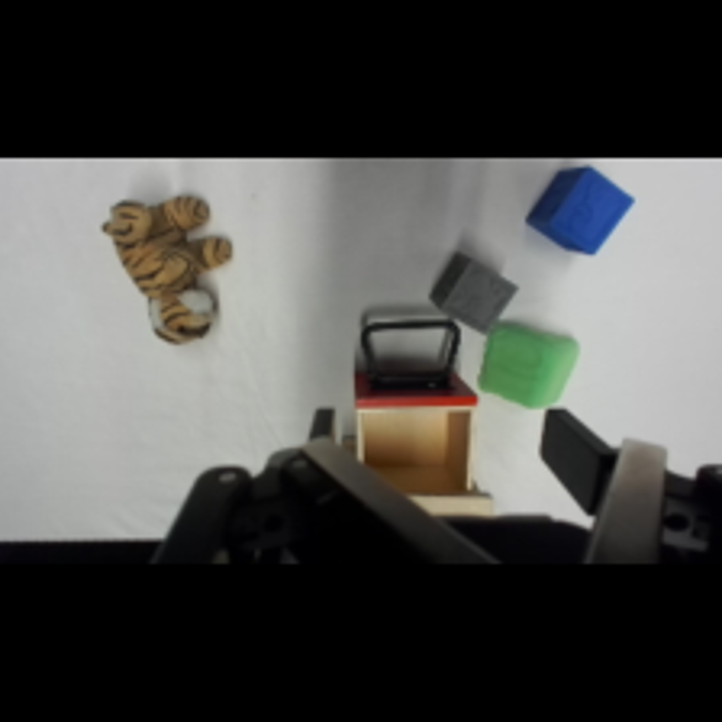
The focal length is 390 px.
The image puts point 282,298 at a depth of 41.8 cm.
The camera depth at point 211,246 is 37.6 cm.
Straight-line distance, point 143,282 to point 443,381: 30.2 cm.
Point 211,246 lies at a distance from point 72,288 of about 16.3 cm.
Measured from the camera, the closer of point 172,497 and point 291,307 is point 291,307.
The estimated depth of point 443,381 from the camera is 40.5 cm.
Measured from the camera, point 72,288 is 40.6 cm away.
